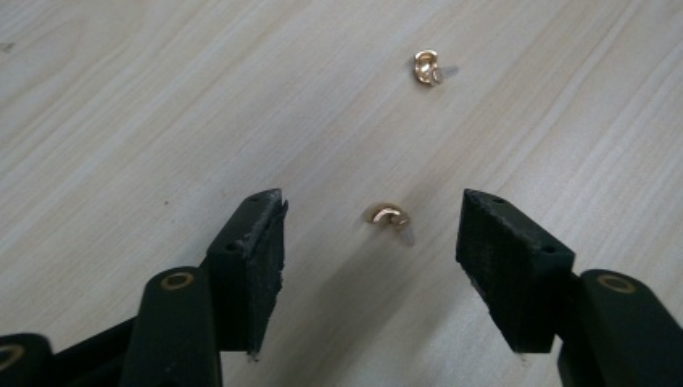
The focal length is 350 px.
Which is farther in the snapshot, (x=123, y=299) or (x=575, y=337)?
(x=123, y=299)

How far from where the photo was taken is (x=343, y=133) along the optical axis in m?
0.135

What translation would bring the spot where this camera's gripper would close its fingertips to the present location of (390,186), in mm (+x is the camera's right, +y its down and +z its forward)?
(9, -10, 18)

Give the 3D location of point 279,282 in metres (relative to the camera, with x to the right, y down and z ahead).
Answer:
(-0.017, 0.024, 0.095)

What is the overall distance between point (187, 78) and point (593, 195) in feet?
0.539

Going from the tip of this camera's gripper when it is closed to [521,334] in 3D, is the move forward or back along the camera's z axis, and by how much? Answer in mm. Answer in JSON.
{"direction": "back", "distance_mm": 42}

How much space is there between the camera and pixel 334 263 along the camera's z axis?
0.125 m

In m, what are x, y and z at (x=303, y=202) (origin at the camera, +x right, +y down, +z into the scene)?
(-0.014, 0.003, 0.129)

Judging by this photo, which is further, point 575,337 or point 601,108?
point 601,108

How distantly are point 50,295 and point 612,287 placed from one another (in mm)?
163

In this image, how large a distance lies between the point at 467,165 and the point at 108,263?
5.36 inches

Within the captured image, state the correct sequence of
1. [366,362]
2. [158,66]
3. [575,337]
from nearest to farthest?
1. [575,337]
2. [366,362]
3. [158,66]

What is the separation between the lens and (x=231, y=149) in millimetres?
133

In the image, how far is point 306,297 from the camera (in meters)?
0.122

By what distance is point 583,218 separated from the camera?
130mm

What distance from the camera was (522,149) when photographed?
0.136 m

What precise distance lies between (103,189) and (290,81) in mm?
81

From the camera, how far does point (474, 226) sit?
0.091 m

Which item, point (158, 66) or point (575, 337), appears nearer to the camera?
point (575, 337)

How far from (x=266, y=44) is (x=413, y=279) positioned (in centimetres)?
10.9

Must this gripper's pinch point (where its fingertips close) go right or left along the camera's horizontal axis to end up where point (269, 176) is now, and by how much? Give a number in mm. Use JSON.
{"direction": "left", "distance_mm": 36}

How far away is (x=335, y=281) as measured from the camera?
0.124m

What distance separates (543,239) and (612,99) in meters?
0.109

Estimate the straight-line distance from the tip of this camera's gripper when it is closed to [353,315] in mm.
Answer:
36

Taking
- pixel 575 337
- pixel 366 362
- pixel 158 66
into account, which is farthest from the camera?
pixel 158 66

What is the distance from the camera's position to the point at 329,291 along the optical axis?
12.3cm

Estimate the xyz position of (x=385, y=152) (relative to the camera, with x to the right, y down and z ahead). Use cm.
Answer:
(1.7, -1.6, 13.4)
